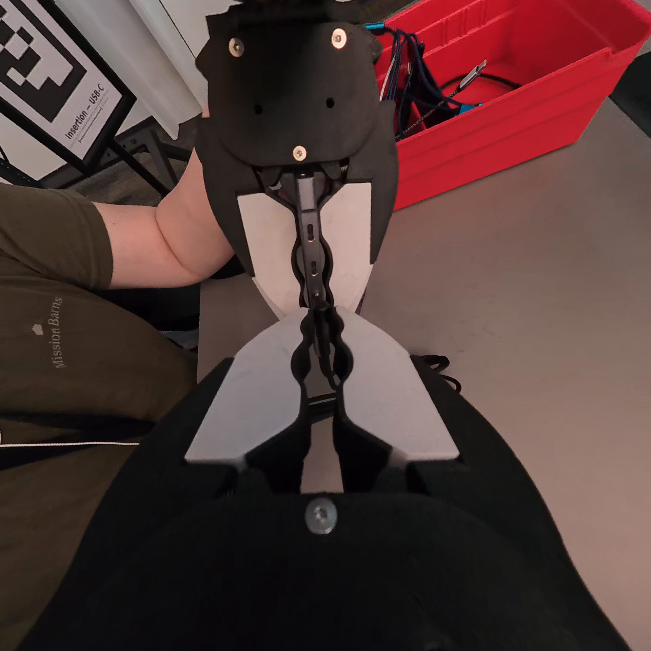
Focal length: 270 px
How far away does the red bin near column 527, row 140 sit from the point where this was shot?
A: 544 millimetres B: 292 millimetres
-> B
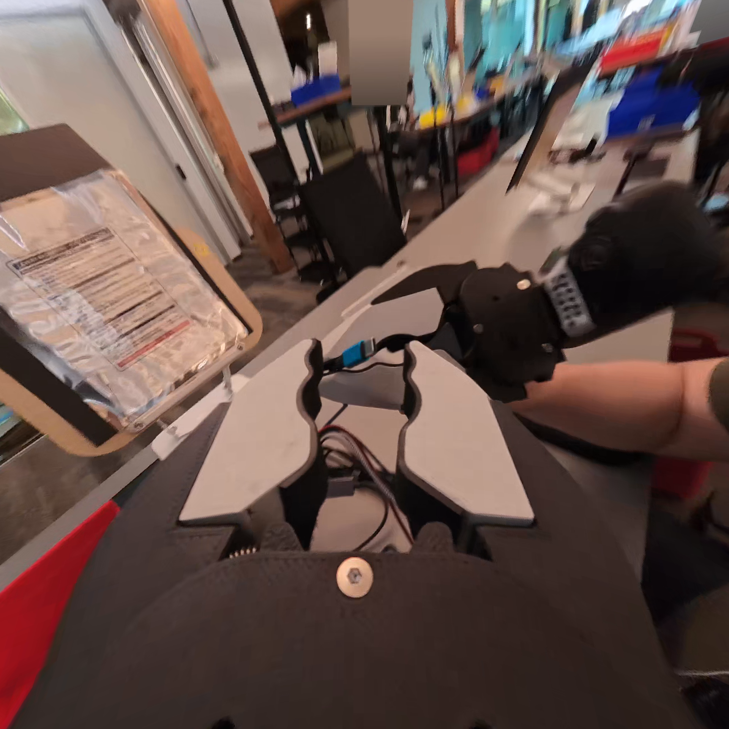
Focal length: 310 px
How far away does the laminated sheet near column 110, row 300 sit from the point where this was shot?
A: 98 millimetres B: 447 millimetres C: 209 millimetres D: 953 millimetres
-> B
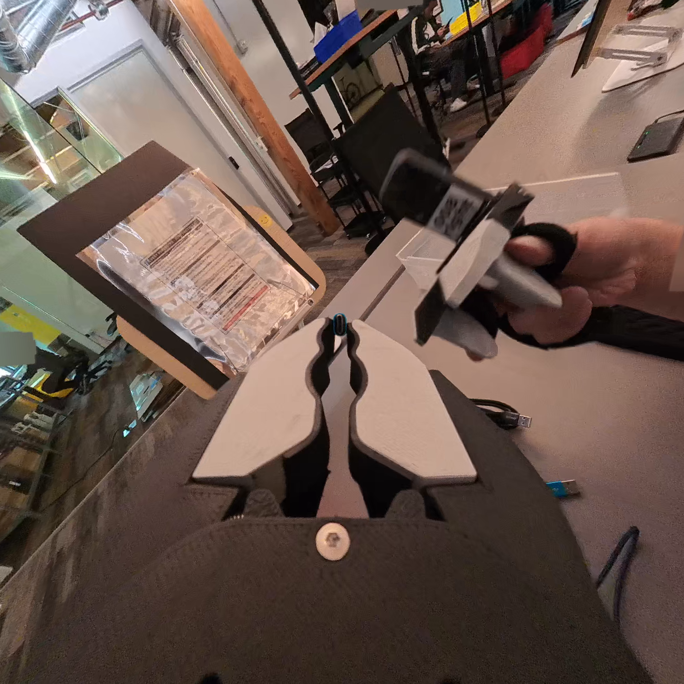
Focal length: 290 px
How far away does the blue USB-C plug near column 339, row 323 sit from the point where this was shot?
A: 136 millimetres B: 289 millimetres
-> A
